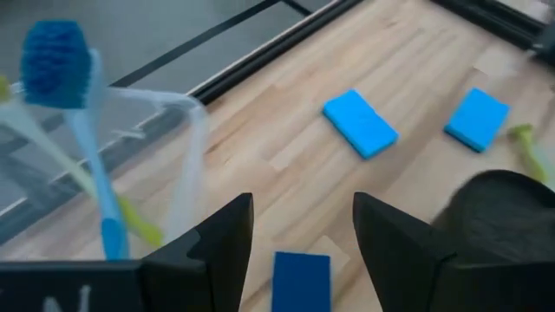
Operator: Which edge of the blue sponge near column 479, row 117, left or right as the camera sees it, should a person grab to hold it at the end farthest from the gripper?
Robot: Right.
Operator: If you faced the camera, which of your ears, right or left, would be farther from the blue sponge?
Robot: Right.
